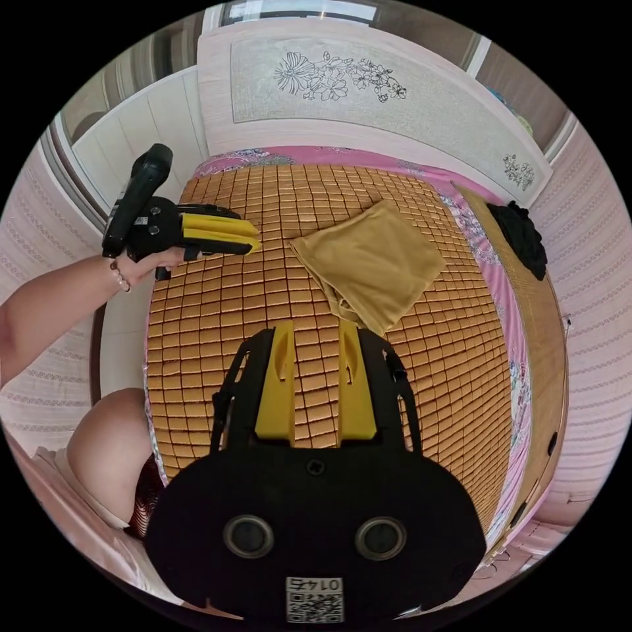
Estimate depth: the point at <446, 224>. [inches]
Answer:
Approx. 15.6 in.
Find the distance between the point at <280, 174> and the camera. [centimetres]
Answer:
Approx. 36.5 cm.
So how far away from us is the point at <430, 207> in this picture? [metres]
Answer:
Approx. 0.406 m.
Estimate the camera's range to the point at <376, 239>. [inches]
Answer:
Approx. 13.3 in.
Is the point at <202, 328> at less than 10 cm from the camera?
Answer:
No.
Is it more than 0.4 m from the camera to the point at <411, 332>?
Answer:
No.
